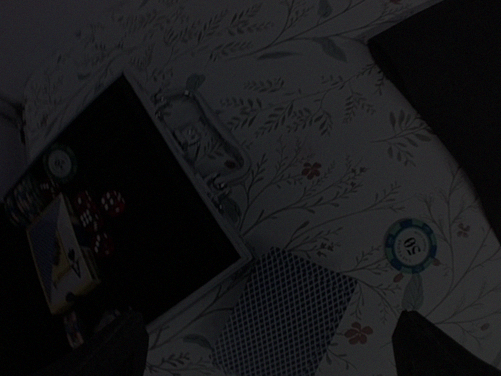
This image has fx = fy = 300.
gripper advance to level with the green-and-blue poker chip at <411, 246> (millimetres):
96
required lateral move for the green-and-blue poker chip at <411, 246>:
right
